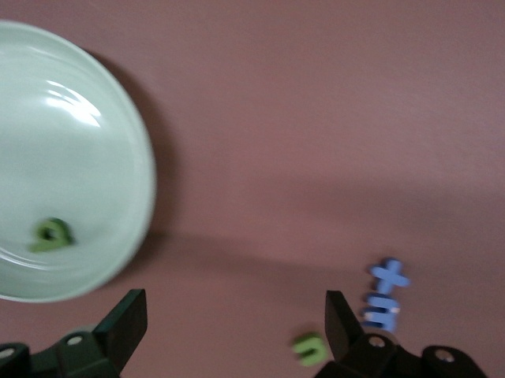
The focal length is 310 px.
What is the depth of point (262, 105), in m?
0.228
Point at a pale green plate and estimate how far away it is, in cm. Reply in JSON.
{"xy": [77, 161], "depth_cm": 23.3}
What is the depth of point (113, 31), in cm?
22.1
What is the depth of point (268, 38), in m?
0.220
